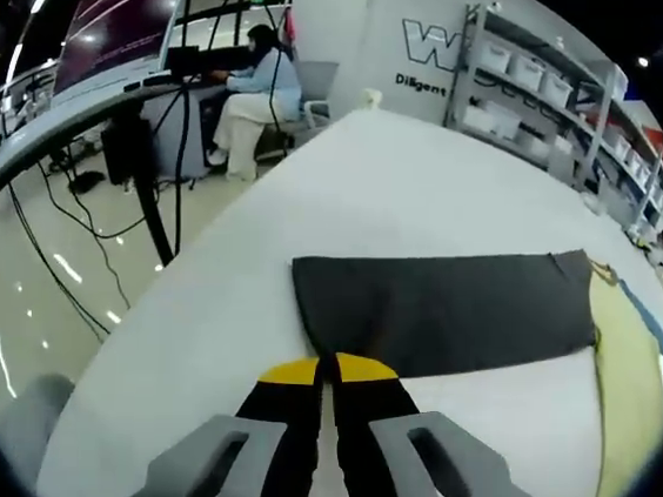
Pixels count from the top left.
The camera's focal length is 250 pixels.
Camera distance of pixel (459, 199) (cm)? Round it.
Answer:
Approximately 31 cm.
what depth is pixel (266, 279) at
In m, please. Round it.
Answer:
Approximately 0.17 m.
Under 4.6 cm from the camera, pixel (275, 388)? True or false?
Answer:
False.
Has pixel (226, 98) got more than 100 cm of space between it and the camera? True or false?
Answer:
True.
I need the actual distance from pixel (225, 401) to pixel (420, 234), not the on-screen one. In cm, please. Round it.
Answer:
Approximately 21 cm.
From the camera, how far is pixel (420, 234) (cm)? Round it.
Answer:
Approximately 23 cm.
